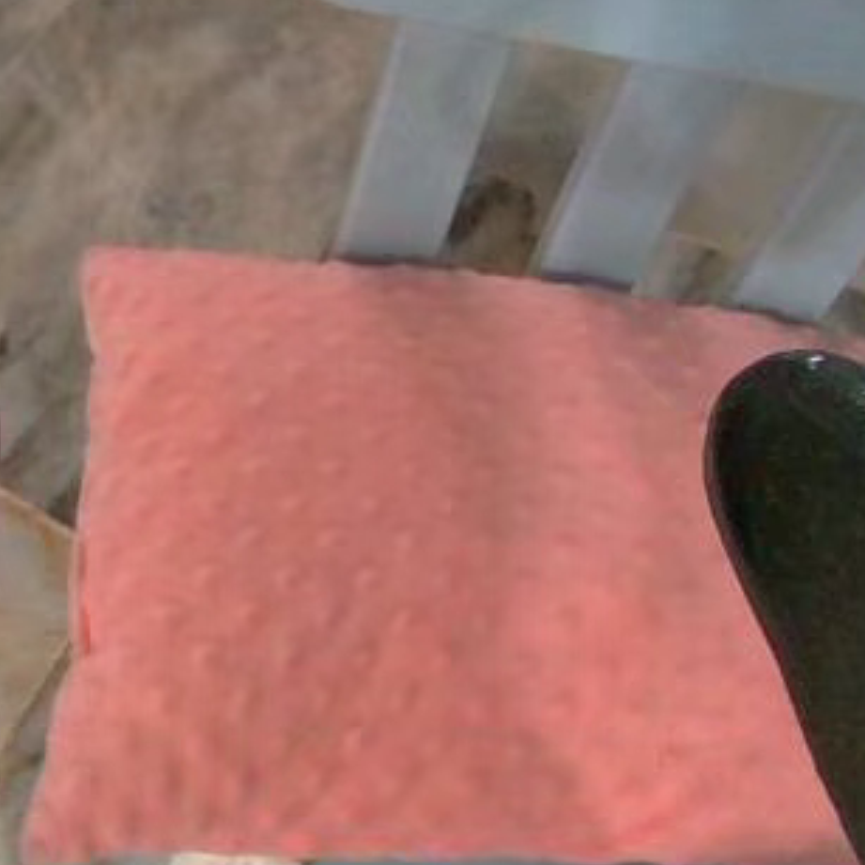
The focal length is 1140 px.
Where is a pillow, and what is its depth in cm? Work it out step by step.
Position in the image: (469, 607)
Endpoints: (523, 855), (562, 284)
Span in the image = √((562 − 523)² + (855 − 284)²) = 572 px
Physical span ≈ 21.9 cm
Depth = focal length × physical span / span in the image = 1140 × 21.9 / 572 = 43.6 cm
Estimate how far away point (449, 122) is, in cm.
45.1
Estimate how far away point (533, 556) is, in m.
0.407
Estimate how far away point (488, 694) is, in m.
0.392
